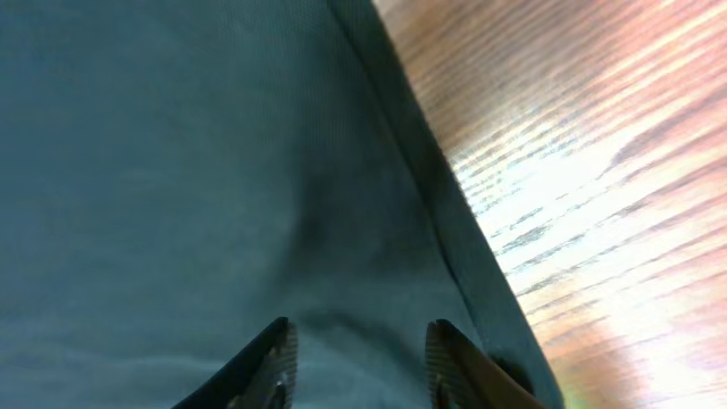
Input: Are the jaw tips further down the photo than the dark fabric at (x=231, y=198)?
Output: Yep.
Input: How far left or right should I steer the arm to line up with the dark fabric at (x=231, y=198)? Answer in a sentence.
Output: Compared with the fingertips, the dark fabric at (x=231, y=198) sits off to the side by 0.042 m left.
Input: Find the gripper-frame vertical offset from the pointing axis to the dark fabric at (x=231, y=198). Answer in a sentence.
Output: To bring the jaws onto the dark fabric at (x=231, y=198) vertically in the wrist view, the gripper should travel 0.023 m up.
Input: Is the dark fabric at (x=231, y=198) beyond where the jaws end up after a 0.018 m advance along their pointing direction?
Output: yep
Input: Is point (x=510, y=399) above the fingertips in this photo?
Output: Nope.
